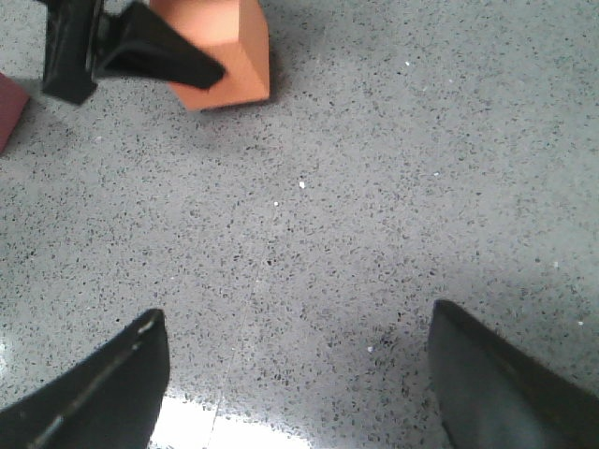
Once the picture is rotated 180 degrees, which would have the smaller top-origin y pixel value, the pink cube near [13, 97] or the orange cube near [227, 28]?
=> The pink cube.
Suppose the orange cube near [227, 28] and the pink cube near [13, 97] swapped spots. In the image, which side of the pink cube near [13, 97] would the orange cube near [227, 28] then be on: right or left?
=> Left.
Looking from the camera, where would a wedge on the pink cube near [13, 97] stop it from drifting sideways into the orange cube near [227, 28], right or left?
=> Right.
